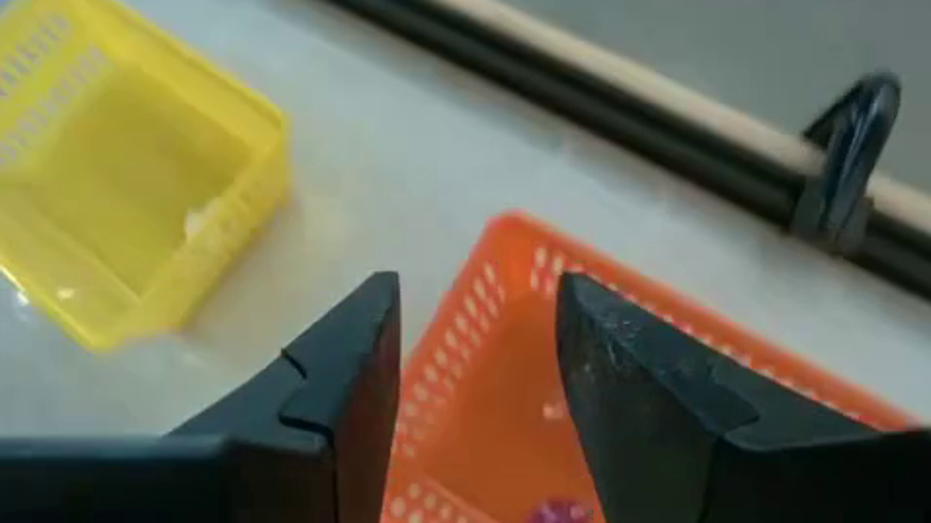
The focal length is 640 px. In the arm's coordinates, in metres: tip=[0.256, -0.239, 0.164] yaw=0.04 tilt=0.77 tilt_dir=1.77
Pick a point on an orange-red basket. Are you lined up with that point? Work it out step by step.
Orange-red basket: at (486, 459)
Where the gripper would land if lowered straight down: (518, 403)
Offset right in the picture ≈ -0.013 m
Offset up in the picture ≈ -0.022 m
Picture right, in the arm's axes = (cos(yaw), sin(yaw)) = (cos(0.04), sin(0.04)) = (0.999, 0.040)
Picture up, in the arm's axes = (-sin(yaw), cos(yaw)) = (-0.040, 0.999)
Move = offset right * picture right + offset up * picture up = -0.013 * (0.999, 0.040) + (-0.022) * (-0.040, 0.999) = (-0.012, -0.022) m
New position = tip + move = (0.256, -0.239) + (-0.012, -0.022) = (0.244, -0.261) m
Length of the move = sqrt((-0.012)^2 + (-0.022)^2) = 0.025 m
Lined up (within 0.02 m)? 0.025 >= 0.02, so no
